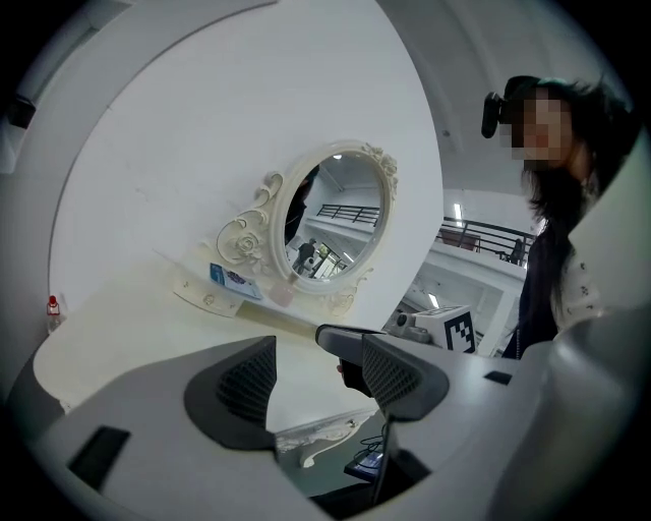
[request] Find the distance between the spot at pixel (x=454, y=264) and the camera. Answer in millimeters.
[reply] roughly 2393 millimeters
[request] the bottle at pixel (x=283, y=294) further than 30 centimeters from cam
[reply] yes
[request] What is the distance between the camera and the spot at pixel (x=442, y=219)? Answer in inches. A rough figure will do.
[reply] roughly 47 inches
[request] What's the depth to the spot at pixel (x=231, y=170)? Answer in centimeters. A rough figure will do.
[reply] roughly 36 centimeters
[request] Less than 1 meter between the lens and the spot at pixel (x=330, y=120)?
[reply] yes
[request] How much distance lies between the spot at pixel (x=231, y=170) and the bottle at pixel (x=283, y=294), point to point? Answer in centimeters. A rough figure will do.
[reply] roughly 40 centimeters
